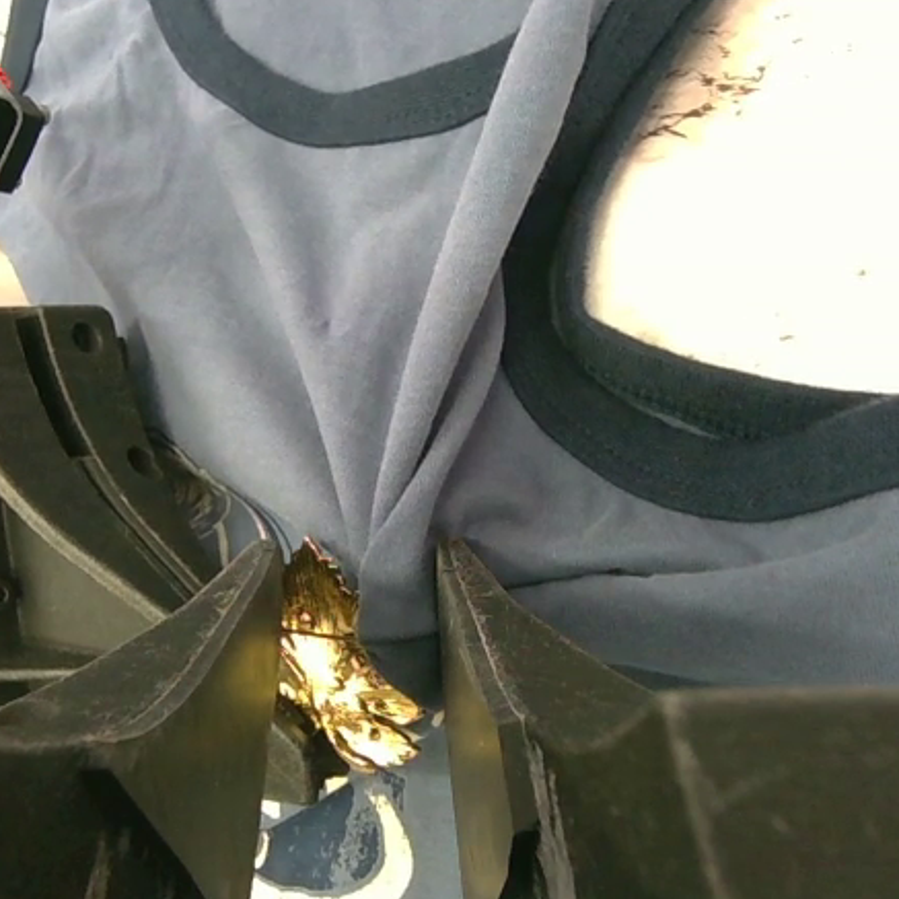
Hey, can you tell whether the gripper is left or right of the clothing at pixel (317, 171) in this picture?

right

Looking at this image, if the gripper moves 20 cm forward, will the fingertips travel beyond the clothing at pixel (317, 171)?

yes

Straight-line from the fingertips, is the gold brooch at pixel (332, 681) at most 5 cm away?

yes

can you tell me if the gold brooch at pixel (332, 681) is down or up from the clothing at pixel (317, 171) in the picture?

down

